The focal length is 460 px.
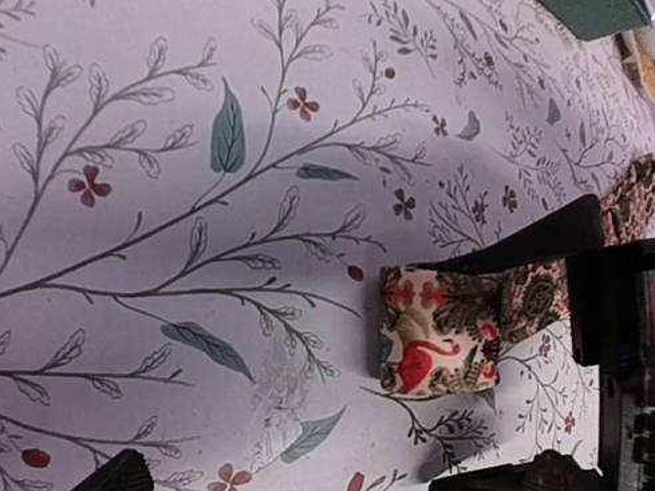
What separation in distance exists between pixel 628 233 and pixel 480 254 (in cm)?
31.3

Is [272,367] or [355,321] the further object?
[355,321]

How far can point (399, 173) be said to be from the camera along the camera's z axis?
19.9 cm

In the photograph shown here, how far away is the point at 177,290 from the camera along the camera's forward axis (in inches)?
5.28

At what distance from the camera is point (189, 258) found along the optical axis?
13.8 centimetres

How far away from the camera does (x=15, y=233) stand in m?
0.107

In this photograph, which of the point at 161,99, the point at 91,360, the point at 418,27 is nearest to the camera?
the point at 91,360

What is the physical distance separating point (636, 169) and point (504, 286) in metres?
0.393

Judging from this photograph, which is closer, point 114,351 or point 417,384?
point 114,351

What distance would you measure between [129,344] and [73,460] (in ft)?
0.128

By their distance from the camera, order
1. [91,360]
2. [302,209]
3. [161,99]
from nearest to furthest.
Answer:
[91,360]
[161,99]
[302,209]

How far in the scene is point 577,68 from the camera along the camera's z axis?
1.247 feet

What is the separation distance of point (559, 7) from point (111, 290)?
1.403ft

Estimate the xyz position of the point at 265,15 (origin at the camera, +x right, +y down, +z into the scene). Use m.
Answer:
(-0.025, -0.092, 0.167)

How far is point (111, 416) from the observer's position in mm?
116

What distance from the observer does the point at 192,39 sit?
147 mm

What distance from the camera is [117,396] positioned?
0.388ft

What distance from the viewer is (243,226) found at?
15.1 centimetres

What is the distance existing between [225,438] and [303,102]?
0.125m

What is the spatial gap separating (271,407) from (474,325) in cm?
7.9

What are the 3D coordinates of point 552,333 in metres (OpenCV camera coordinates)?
(0.146, 0.057, 0.269)

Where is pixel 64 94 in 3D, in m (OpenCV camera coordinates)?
(-0.080, -0.046, 0.118)

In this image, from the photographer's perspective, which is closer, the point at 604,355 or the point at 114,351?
the point at 114,351
